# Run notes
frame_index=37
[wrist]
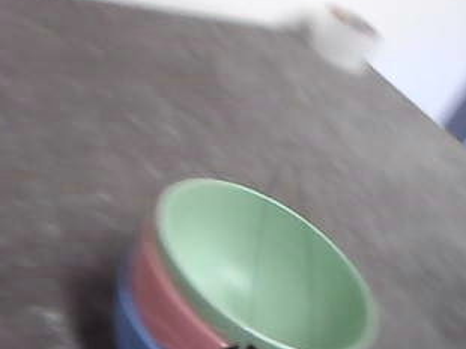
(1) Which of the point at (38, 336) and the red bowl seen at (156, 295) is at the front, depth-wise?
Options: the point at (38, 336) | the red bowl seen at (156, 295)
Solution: the red bowl seen at (156, 295)
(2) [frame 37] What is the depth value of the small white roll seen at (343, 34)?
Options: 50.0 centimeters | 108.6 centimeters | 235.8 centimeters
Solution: 108.6 centimeters
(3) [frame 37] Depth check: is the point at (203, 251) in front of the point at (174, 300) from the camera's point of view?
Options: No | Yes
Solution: No
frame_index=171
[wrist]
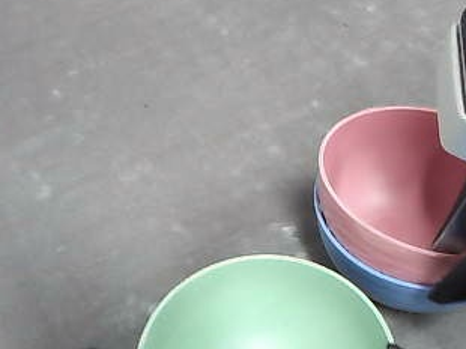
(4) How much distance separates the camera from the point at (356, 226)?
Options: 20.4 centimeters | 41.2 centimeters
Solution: 41.2 centimeters
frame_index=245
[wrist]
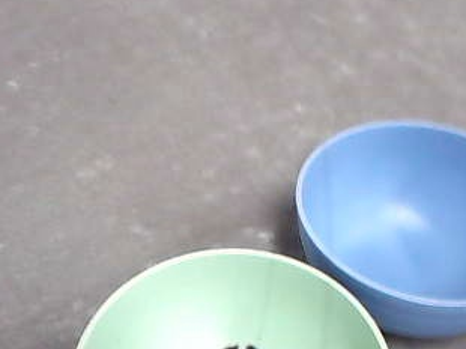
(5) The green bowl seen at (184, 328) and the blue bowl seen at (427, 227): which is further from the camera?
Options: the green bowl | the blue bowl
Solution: the blue bowl
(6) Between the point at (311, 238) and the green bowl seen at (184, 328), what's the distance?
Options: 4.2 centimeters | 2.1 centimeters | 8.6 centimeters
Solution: 8.6 centimeters
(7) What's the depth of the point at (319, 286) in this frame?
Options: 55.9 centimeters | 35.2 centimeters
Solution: 35.2 centimeters
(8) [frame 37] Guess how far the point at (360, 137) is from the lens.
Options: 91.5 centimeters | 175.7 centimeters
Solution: 91.5 centimeters
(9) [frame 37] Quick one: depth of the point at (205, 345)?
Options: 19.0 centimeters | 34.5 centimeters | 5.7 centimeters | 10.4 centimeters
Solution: 34.5 centimeters
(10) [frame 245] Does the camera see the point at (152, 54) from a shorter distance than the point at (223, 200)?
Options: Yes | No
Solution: No
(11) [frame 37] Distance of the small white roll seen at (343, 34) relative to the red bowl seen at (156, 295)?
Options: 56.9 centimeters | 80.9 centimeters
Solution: 80.9 centimeters
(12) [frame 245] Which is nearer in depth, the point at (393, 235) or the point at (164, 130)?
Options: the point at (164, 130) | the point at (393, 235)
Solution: the point at (393, 235)
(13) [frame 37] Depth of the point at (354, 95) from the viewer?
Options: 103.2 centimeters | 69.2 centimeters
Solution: 103.2 centimeters
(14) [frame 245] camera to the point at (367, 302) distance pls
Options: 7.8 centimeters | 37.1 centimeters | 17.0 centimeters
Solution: 37.1 centimeters
